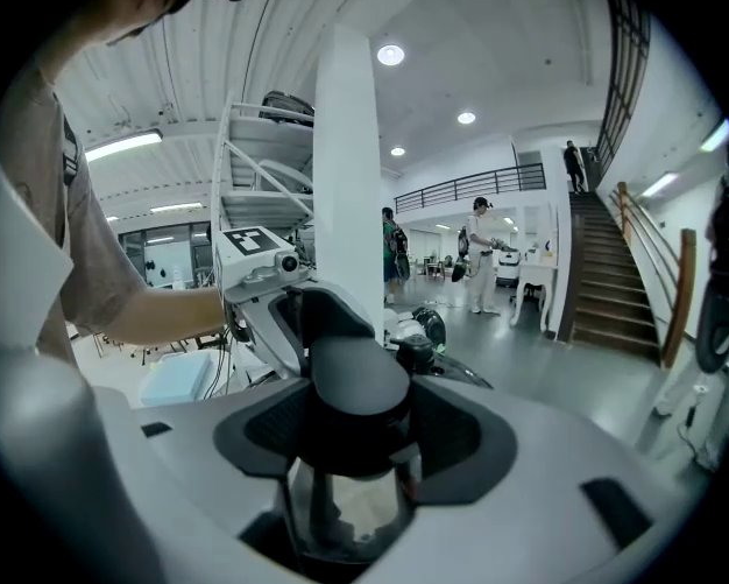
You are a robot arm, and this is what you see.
the surface at (223,274) z-depth: 0.14 m
estimated depth of the surface at (434,164): 5.49 m
sensor-to-surface at (445,231) distance: 6.39 m
camera range to the surface at (246,285): 0.15 m
the surface at (501,182) observed depth: 4.18 m
